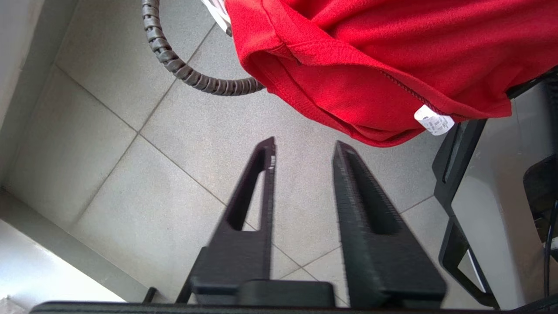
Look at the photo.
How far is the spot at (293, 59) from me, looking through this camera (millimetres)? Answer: 188 millimetres
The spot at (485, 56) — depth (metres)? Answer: 0.175 metres
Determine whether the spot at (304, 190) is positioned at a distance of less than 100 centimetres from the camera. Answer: yes
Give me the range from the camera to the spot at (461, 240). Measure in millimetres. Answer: 436 millimetres
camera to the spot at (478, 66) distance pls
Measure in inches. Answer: 7.1 inches
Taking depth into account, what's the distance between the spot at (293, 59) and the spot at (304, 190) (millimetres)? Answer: 552 millimetres
